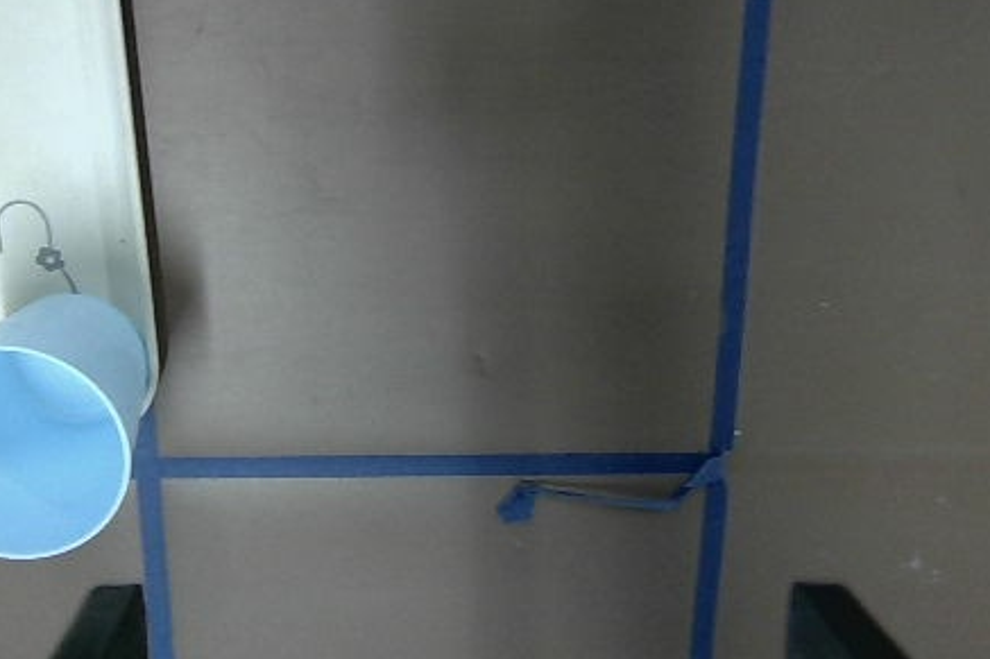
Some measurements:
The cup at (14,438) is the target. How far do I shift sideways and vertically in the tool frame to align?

left by 159mm, down by 49mm

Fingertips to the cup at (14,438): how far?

288mm

